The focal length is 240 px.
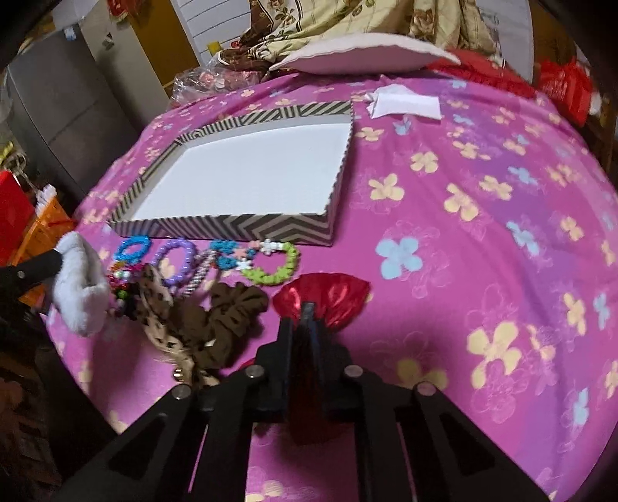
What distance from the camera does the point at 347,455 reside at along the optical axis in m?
0.105

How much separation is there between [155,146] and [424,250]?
69.4cm

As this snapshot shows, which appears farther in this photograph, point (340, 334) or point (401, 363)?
point (340, 334)

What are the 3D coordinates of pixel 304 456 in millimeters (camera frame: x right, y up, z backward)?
(4, -118, -110)

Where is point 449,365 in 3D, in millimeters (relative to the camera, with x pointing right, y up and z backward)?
(96, -64, -117)

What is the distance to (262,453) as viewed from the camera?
0.115 m

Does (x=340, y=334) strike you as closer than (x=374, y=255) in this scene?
Yes

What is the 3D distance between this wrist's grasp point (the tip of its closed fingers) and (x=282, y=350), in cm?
3.6

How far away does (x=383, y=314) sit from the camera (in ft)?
0.488

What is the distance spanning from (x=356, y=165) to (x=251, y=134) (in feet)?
0.676

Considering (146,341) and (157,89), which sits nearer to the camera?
(146,341)

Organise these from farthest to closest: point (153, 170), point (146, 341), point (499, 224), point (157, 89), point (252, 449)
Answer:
point (157, 89)
point (153, 170)
point (146, 341)
point (499, 224)
point (252, 449)

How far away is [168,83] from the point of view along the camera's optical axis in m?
0.981

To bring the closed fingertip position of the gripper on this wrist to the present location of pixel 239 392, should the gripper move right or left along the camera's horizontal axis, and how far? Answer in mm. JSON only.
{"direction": "left", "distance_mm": 21}

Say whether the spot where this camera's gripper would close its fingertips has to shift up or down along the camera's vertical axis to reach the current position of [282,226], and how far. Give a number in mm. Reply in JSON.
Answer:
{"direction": "up", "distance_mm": 65}

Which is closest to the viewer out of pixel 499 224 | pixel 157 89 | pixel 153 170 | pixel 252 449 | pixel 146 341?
pixel 252 449

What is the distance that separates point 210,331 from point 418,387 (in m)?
0.128

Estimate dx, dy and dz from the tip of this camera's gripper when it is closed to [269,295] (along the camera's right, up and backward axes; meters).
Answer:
(-0.023, 0.013, -0.048)

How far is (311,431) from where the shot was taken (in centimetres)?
10.4

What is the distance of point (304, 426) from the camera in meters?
0.105

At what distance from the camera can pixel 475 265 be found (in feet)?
0.472

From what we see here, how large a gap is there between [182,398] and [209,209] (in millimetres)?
234

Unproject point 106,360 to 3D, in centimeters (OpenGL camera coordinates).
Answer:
(-21.1, -10.6, -18.0)

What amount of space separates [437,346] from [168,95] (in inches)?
68.80

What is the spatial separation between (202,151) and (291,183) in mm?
232

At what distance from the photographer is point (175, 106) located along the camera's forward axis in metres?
0.808

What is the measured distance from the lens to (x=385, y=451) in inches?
1.65
